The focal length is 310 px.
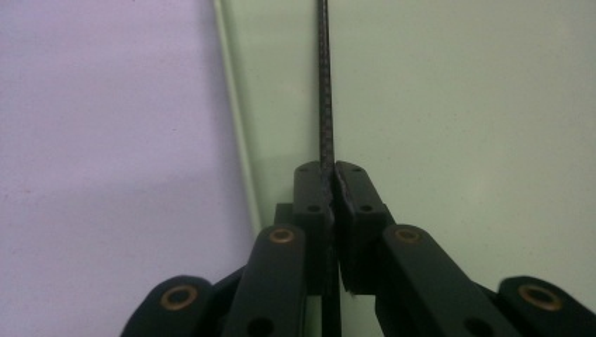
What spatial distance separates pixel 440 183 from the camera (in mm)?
129

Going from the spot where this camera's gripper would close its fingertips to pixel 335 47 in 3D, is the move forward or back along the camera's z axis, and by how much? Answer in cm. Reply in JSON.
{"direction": "forward", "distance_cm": 2.7}

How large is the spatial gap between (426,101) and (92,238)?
5.65 inches

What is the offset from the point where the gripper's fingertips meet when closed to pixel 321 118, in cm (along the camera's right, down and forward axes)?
(0.0, -2.8, 1.1)

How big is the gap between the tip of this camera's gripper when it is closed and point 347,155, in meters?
0.018

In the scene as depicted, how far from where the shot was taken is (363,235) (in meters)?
0.074

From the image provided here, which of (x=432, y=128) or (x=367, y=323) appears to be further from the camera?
(x=432, y=128)

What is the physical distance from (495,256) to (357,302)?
0.073m

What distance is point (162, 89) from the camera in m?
0.118

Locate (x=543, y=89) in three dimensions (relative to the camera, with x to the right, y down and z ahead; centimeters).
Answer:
(13.3, -4.3, 16.4)

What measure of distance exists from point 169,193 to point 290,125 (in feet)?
0.169

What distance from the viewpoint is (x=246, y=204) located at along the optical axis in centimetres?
11.1

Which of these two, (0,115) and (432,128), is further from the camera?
(432,128)

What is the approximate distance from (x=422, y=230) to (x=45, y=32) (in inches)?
5.80

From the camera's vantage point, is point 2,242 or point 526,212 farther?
point 526,212

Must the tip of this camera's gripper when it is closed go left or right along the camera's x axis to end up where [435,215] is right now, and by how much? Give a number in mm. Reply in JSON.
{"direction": "right", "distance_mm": 46}

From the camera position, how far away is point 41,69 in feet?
0.359

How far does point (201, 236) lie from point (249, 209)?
19mm

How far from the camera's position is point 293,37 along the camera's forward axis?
0.137 meters

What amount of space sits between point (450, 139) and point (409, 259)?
94 millimetres

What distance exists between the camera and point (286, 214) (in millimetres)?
83

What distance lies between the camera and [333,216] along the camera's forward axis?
8.8 centimetres

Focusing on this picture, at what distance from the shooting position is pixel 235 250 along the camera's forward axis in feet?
0.343

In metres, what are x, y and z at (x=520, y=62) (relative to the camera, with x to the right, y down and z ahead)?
(0.122, -0.059, 0.166)

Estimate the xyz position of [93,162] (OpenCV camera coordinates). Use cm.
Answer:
(-7.0, -0.2, 10.3)
